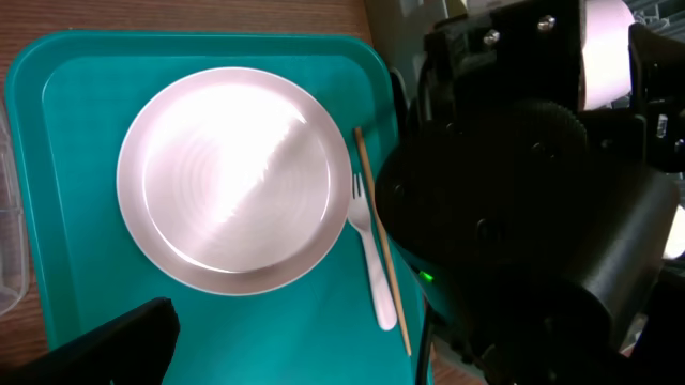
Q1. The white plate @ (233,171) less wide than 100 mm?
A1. No

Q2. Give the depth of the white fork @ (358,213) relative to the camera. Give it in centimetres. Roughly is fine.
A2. Approximately 33 cm

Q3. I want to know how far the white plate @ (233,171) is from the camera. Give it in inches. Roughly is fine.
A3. Approximately 12 in

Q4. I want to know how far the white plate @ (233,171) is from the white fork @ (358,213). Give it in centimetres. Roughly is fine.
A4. Approximately 12 cm

